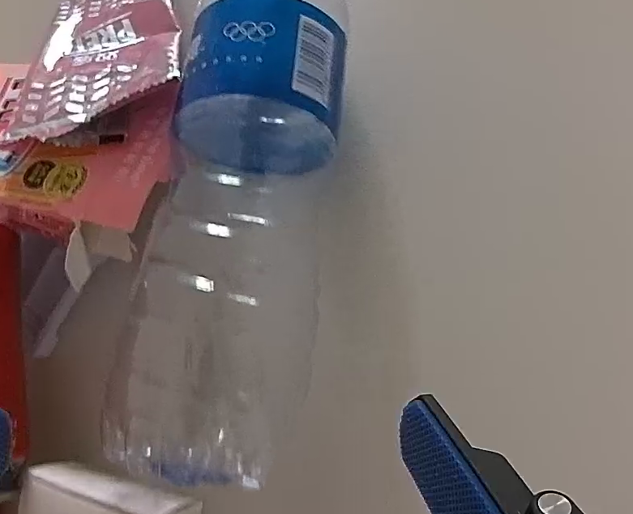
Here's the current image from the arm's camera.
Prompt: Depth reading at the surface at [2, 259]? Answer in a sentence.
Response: Along the camera's viewing axis, the surface at [2, 259] is 16.3cm out.

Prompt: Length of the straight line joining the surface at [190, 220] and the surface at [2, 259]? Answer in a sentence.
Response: Measured in 3D, the distance from the surface at [190, 220] to the surface at [2, 259] is 7.6cm.

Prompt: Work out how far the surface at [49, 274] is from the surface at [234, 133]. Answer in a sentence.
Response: As the crow flies, the surface at [49, 274] to the surface at [234, 133] is 11.4cm.

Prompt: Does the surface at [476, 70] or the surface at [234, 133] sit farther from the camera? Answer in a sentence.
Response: Between the surface at [476, 70] and the surface at [234, 133], the object deeper in the scene is the surface at [476, 70].

